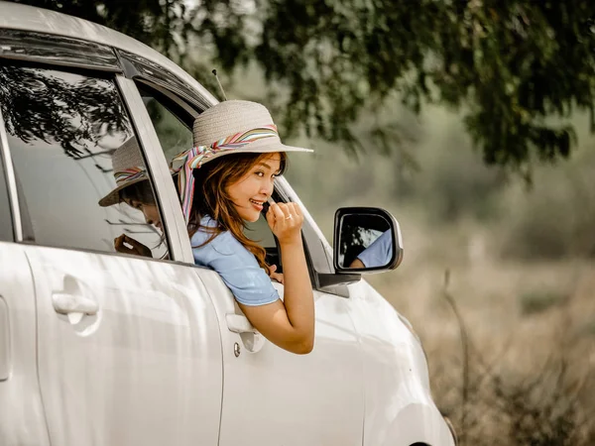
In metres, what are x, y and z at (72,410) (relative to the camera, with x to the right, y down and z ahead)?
(-0.45, 0.37, 4.47)

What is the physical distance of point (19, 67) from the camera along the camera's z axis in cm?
510

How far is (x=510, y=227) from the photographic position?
4695cm

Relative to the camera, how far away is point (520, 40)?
14.2 meters

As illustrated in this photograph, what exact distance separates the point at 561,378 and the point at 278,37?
2879mm

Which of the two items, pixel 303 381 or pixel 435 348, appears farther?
pixel 435 348

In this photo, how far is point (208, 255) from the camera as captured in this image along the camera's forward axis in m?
5.85

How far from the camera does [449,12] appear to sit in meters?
13.4

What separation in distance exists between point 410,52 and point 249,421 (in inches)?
304

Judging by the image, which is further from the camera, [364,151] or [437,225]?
[437,225]

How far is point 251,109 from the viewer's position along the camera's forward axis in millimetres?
6265

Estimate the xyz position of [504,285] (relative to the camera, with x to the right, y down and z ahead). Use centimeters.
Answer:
(334, 102, 3642)

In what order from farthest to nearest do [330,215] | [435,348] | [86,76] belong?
[330,215]
[435,348]
[86,76]

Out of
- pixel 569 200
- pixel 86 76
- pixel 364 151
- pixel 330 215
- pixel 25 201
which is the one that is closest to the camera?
pixel 25 201

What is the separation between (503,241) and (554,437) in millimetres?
29620

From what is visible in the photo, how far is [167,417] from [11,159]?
2.36ft

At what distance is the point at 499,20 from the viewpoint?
1369 centimetres

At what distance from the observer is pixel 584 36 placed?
13843mm

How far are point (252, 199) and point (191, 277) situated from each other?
0.64 meters

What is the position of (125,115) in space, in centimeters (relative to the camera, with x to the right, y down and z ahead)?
(-44, -27, 573)

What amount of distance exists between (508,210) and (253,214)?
39.1 metres

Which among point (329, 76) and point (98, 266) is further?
point (329, 76)

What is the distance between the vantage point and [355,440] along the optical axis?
22.2ft
